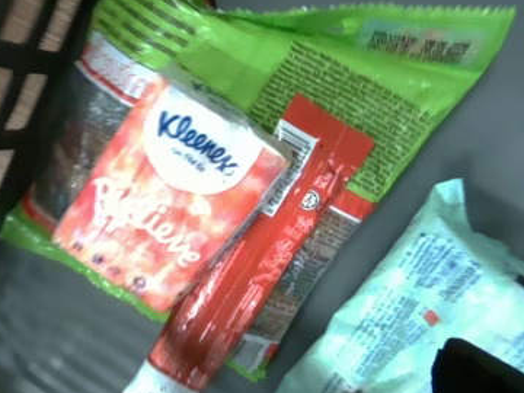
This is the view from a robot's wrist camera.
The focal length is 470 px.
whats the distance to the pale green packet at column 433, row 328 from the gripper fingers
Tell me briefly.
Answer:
Approximately 12.7 cm.
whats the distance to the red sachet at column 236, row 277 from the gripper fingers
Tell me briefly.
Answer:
Approximately 9.0 cm.
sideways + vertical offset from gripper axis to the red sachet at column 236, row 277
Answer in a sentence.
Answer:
To line the gripper up with the red sachet at column 236, row 277 in its own frame, it should move 1.4 cm to the right and 3.7 cm down.
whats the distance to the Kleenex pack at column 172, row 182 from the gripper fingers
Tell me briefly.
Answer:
Approximately 6.8 cm.
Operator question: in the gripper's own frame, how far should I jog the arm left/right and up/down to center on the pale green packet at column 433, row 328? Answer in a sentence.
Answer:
Shift 9.1 cm to the right and 5.4 cm down.
